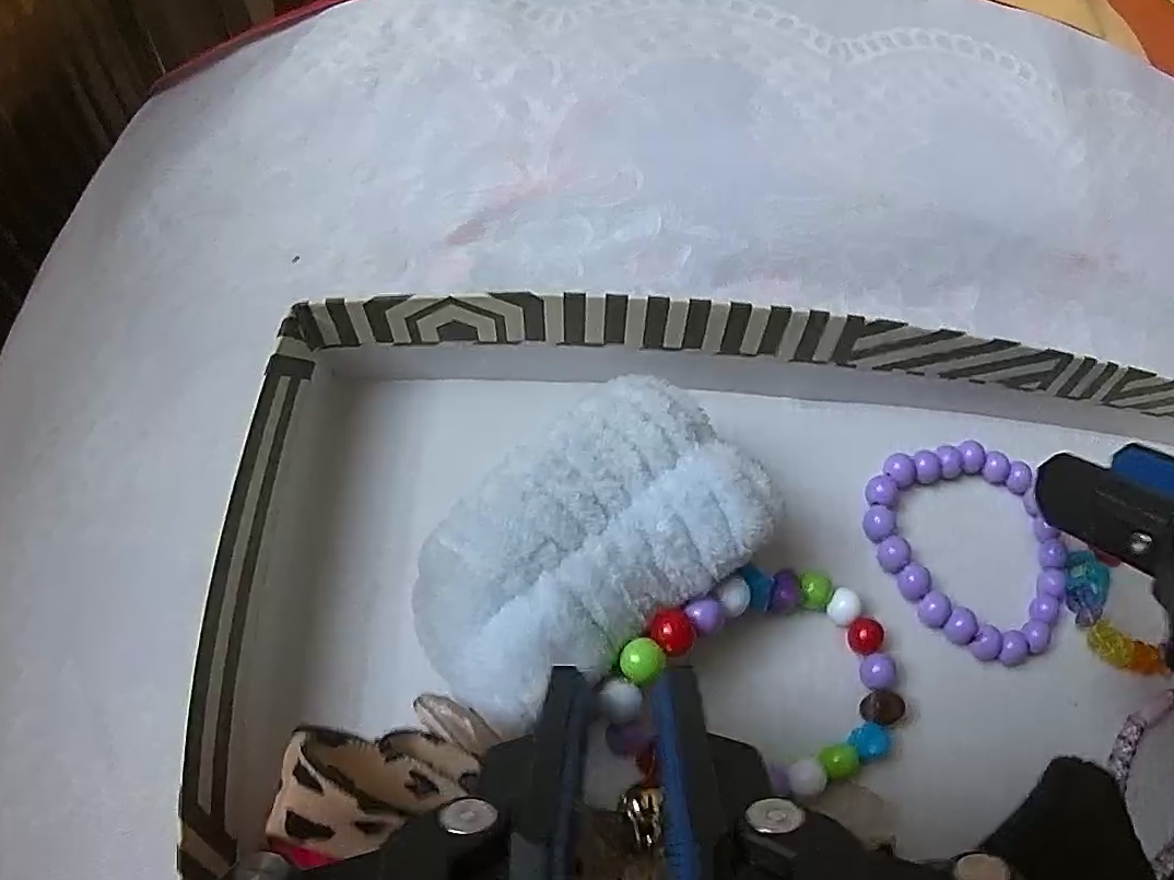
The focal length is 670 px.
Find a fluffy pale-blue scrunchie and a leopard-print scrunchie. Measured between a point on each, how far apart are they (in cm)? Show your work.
Fluffy pale-blue scrunchie: at (601, 536), depth ~ 12.9 cm
Leopard-print scrunchie: at (363, 778), depth ~ 9.7 cm
Gap across the image ~ 5.4 cm
Depth gap = 12.9 - 9.7 = 3.2 cm
Straight-line distance = sqrt(gap across the image**2 + depth gap**2) = sqrt(5.4**2 + 3.2**2) = 6.3 cm
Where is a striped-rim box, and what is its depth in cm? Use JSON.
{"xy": [580, 324], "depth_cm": 16.4}
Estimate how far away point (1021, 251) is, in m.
0.206
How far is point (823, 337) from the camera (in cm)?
16.6
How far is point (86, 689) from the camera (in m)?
0.142
